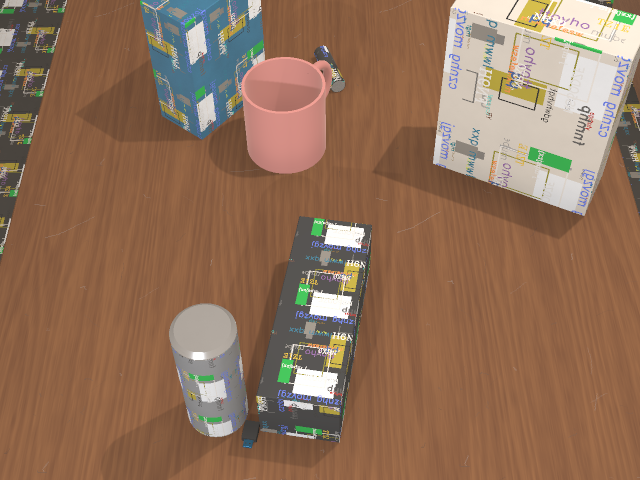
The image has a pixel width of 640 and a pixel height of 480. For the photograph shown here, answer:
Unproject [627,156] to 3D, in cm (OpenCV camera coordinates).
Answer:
(68.3, -18.5, 211.5)

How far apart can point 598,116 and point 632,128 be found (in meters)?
1.371

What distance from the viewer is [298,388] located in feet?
2.589

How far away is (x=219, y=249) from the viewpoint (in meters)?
0.963

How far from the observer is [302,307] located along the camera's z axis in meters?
0.841

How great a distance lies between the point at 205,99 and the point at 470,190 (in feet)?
0.986

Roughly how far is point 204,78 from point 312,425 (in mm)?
401

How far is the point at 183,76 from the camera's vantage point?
100.1 cm

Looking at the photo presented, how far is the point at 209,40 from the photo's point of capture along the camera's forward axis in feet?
3.224

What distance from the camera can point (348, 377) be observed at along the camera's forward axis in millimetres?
837

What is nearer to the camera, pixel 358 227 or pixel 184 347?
pixel 184 347

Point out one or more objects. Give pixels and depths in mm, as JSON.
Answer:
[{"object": "box", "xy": [315, 330], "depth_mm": 825}]

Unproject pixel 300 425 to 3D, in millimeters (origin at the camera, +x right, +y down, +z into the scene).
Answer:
(-17, 158, 813)

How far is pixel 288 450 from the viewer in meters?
0.822

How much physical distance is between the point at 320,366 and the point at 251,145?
0.312 metres

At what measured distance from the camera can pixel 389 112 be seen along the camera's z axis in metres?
1.086

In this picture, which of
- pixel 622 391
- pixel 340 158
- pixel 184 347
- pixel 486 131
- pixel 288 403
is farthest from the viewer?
pixel 340 158
